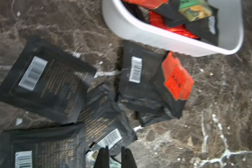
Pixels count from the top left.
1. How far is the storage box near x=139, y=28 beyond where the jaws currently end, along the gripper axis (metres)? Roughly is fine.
Something like 0.10 m.
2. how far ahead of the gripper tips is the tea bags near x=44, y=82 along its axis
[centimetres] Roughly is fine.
Close to 8 cm.
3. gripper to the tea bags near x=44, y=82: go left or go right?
Confirmed: left.
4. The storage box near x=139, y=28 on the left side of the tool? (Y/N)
N
